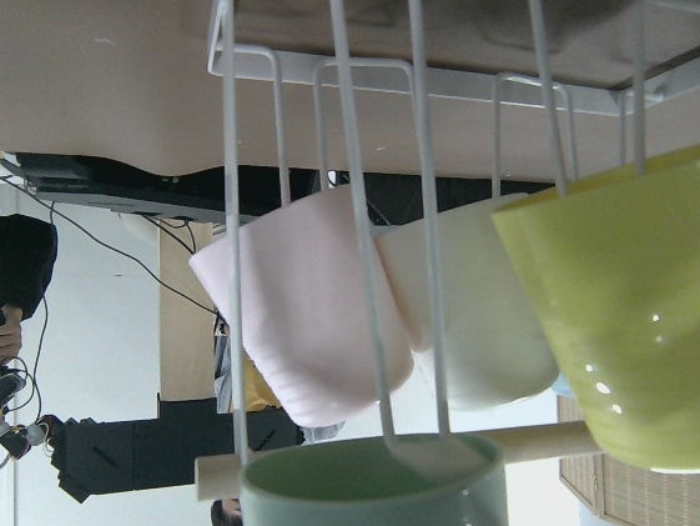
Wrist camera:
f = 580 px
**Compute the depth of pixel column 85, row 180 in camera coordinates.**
The depth is 46.4 cm.

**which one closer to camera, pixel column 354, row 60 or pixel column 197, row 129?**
That would be pixel column 354, row 60.

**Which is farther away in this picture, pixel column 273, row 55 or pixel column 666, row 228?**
pixel column 273, row 55

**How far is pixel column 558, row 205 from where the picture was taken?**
Somewhere near 15.0 cm.

